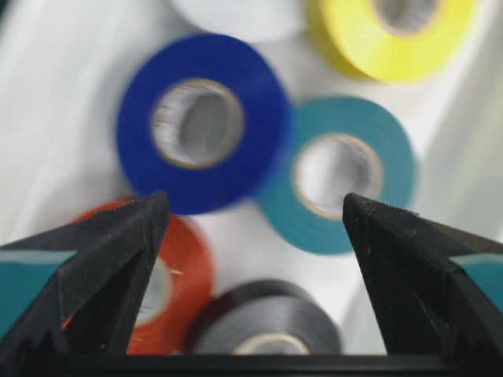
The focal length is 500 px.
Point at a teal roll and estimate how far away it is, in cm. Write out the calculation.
Location: (362, 127)
Opposite edges: (309, 250), (376, 104)
Apparent size = sqrt((376 - 309)^2 + (250 - 104)^2) = 161 px
True size: about 6.9 cm
Depth = focal length * true size / apparent size = 500 * 6.9 / 161 = 21.4 cm
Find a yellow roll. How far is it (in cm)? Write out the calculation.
Location: (369, 39)
Opposite edges: (315, 40), (459, 40)
Apparent size = 459 - 315 = 144 px
True size: about 6.0 cm
Depth = focal length * true size / apparent size = 500 * 6.0 / 144 = 20.8 cm
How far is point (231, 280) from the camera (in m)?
0.23
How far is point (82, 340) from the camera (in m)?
0.12
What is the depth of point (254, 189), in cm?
19.1
